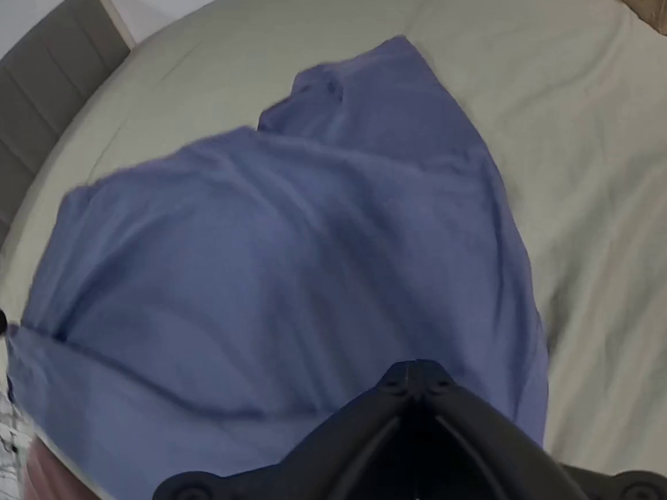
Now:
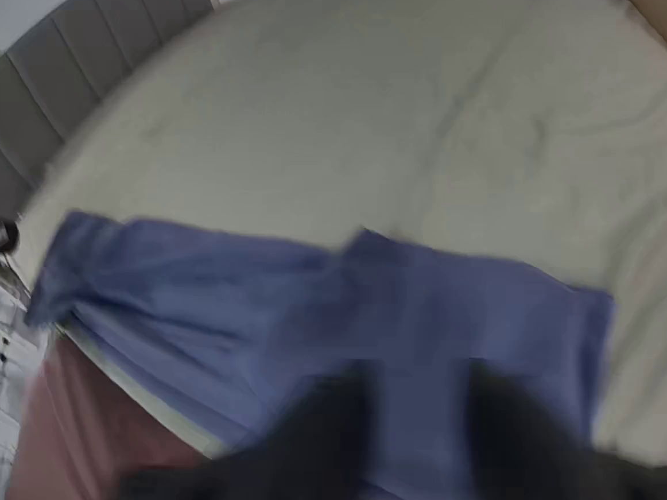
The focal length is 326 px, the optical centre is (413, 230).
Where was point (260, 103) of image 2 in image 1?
[161, 151]
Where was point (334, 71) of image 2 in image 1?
[230, 96]
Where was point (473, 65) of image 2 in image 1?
[377, 53]
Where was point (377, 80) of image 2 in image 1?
[272, 97]
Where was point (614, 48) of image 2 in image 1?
[543, 0]
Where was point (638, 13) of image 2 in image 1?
out of view
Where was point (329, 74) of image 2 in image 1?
[224, 102]
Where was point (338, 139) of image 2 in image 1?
[231, 179]
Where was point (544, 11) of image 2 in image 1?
out of view
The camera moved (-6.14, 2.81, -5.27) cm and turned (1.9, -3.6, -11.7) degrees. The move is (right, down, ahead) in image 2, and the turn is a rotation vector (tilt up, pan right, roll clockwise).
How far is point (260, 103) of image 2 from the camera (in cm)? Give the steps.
In image 1: (161, 151)
Lens distortion: too large to triangulate
Estimated depth: about 41.0 cm
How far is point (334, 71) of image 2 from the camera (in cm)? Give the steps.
In image 1: (230, 96)
Lens distortion: too large to triangulate
Estimated depth: about 43.5 cm
